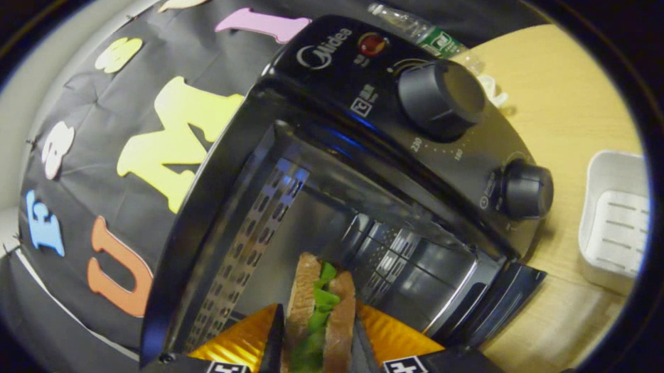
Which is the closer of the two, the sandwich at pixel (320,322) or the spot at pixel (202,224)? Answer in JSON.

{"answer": "spot at pixel (202,224)"}

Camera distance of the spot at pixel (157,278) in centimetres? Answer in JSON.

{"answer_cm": 7.3}

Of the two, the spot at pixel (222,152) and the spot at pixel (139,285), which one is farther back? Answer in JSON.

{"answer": "spot at pixel (139,285)"}

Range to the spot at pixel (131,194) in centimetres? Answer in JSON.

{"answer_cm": 43.1}

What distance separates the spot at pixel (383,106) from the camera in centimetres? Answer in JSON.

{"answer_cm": 7.4}

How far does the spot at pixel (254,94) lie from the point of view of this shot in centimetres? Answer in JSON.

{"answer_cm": 7.2}

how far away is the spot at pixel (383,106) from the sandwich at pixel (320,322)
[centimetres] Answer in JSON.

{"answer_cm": 12.0}

